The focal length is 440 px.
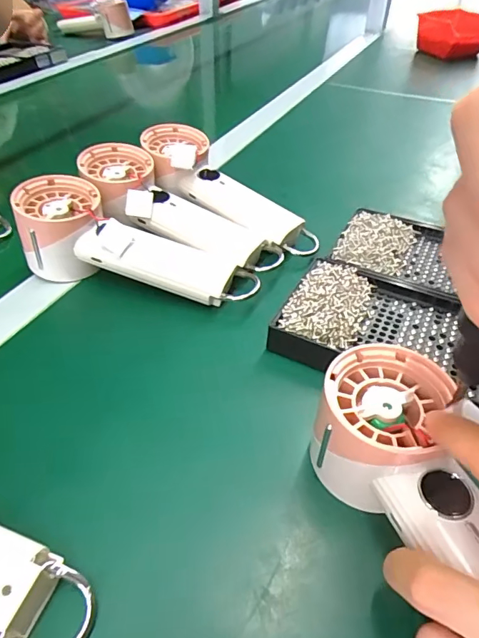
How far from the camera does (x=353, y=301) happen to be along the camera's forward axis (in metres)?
0.312

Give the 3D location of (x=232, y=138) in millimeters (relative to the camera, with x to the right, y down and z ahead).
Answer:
(-10, -250, 615)

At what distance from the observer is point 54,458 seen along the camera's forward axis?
26.8 centimetres

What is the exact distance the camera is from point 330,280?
1.042 ft

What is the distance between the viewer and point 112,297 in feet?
1.155

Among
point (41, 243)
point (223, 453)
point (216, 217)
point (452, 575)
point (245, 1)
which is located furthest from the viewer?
point (245, 1)

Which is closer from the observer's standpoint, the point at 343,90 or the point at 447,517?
the point at 447,517

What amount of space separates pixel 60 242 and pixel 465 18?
1024mm

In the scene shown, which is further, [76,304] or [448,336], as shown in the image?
[76,304]

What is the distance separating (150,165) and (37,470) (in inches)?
10.27

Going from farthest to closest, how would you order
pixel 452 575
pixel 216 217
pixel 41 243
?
pixel 216 217
pixel 41 243
pixel 452 575

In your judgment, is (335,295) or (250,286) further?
(250,286)

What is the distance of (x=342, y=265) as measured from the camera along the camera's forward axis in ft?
1.098

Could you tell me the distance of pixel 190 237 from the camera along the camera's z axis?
36.0 centimetres

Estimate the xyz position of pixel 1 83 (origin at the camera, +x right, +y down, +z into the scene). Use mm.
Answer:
(-409, -407, 765)

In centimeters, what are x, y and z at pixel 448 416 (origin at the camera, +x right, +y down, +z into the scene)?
(8.5, 4.0, 18.1)

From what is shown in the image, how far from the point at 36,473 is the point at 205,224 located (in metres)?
0.222

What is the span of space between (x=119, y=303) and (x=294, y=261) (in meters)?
0.147

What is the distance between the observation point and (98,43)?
99.3 cm

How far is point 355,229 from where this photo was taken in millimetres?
370

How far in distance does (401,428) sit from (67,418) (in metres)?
0.202

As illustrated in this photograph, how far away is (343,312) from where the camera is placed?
0.995 feet

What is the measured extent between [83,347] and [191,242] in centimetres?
11.6
